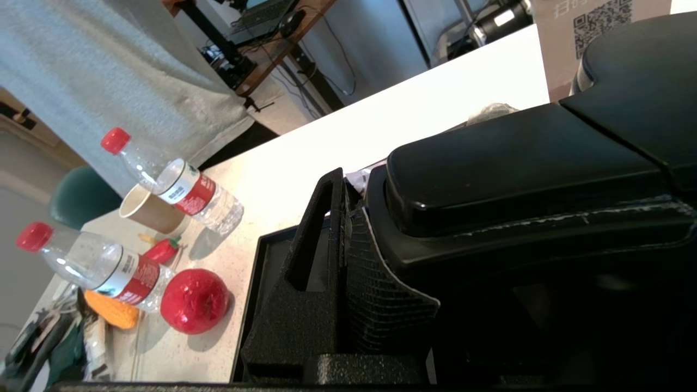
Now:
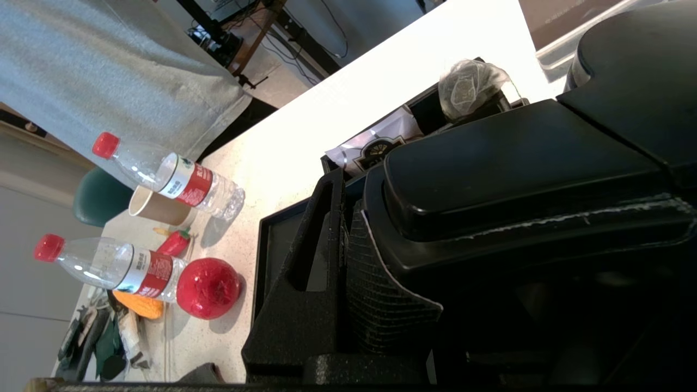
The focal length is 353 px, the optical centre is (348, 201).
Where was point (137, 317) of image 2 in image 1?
[107, 325]
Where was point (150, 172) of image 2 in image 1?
[154, 174]
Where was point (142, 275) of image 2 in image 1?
[127, 279]
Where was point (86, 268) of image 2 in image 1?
[69, 263]
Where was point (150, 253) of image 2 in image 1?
[138, 257]
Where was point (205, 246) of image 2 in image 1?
[194, 258]
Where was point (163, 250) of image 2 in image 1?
[149, 257]
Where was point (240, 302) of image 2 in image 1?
[226, 320]
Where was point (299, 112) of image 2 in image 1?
[310, 137]
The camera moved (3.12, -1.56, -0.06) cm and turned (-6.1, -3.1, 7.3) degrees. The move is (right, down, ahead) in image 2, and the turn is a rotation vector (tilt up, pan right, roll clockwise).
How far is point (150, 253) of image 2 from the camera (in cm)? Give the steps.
In image 1: (138, 257)
Lens distortion: small
With the camera's turn undone = (138, 257) rotated by (6.1, 3.1, -7.3) degrees = (172, 242)
Disparity in x = 172 - 150 = 22 px
Pixels from centre = 172 - 348 = -176 px
Depth = (focal length × move right - pixels from centre × move ahead) / disparity = (353 × 3.12 - (-176) × (-0.06)) / 22 = (1101.36 - 10.56) / 22 = 1090.8 / 22 = 49.6 cm
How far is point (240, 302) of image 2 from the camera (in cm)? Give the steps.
In image 1: (226, 320)
Lens distortion: small
With the camera's turn undone = (226, 320) rotated by (6.1, 3.1, -7.3) degrees = (263, 291)
Disparity in x = 263 - 240 = 23 px
Pixels from centre = 263 - 348 = -85 px
Depth = (focal length × move right - pixels from centre × move ahead) / disparity = (353 × 3.12 - (-85) × (-0.06)) / 23 = (1101.36 - 5.1) / 23 = 1096.26 / 23 = 47.7 cm
